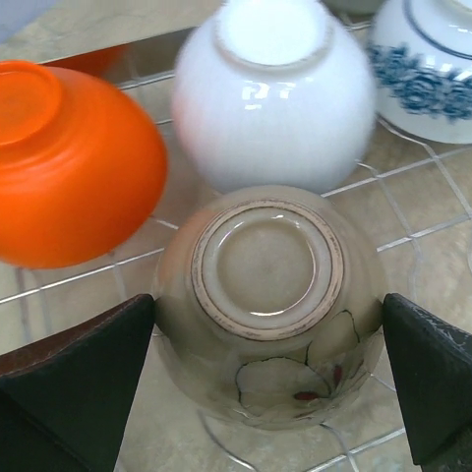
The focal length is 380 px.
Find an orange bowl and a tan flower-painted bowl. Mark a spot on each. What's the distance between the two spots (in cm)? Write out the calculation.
Orange bowl: pixel (69, 156), depth ≈ 16.2 cm
Tan flower-painted bowl: pixel (269, 284), depth ≈ 13.0 cm
Difference in the image plane ≈ 10.1 cm
Depth difference = 16.2 - 13.0 = 3.2 cm
Straight-line distance = √(difference in the image plane² + depth difference²) = √(10.1² + 3.2²) = 10.6 cm
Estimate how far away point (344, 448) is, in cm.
20.7
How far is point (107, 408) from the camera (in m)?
0.11
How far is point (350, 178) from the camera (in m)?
0.28
